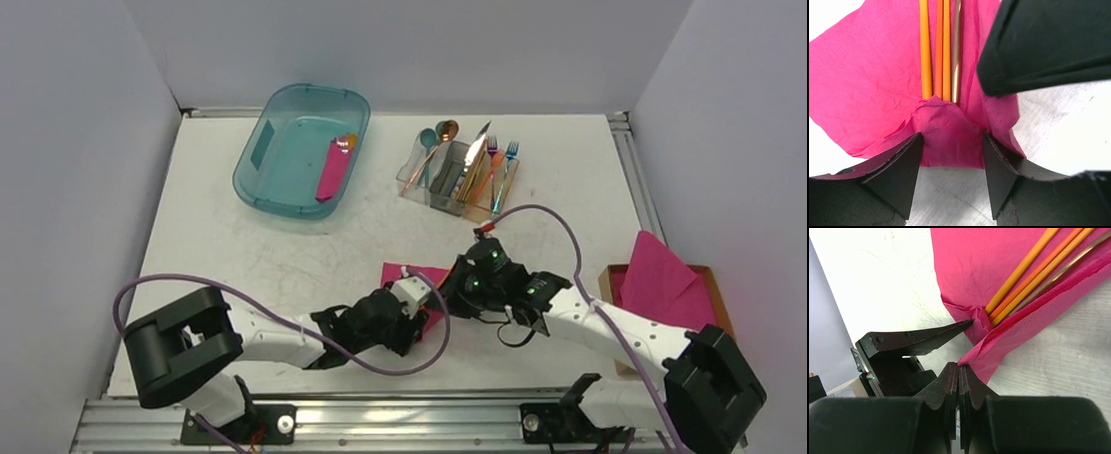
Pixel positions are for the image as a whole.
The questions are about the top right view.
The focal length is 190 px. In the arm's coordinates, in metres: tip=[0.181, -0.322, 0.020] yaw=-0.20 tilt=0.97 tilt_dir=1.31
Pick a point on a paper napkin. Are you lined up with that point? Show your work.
Paper napkin: pixel (866, 70)
Spot straight below the gripper: (952, 136)
Error right in the picture ≈ -0.071 m
Error up in the picture ≈ 0.053 m
Picture right, in the arm's axes = (cos(yaw), sin(yaw)) = (cos(-0.20), sin(-0.20)) = (0.980, -0.199)
Picture up, in the arm's axes = (-sin(yaw), cos(yaw)) = (0.199, 0.980)
Move = error right × picture right + error up × picture up = -0.071 × (0.980, -0.199) + 0.053 × (0.199, 0.980) = (-0.059, 0.066) m
Goal = tip + move = (0.181, -0.322) + (-0.059, 0.066) = (0.122, -0.256) m
Length of the move = √((-0.059)² + 0.066²) = 0.089 m
Lined up (within 0.02 m)? 0.089 ≥ 0.02, so no
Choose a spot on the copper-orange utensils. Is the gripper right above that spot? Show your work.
Copper-orange utensils: pixel (939, 52)
Spot straight below the gripper: (952, 136)
Error right in the picture ≈ -0.012 m
Error up in the picture ≈ 0.068 m
Picture right, in the arm's axes = (cos(yaw), sin(yaw)) = (cos(-0.20), sin(-0.20)) = (0.980, -0.199)
Picture up, in the arm's axes = (-sin(yaw), cos(yaw)) = (0.199, 0.980)
Move = error right × picture right + error up × picture up = -0.012 × (0.980, -0.199) + 0.068 × (0.199, 0.980) = (0.002, 0.069) m
Goal = tip + move = (0.181, -0.322) + (0.002, 0.069) = (0.183, -0.253) m
Length of the move = √(0.002² + 0.069²) = 0.069 m
Lined up (within 0.02 m)? 0.069 ≥ 0.02, so no
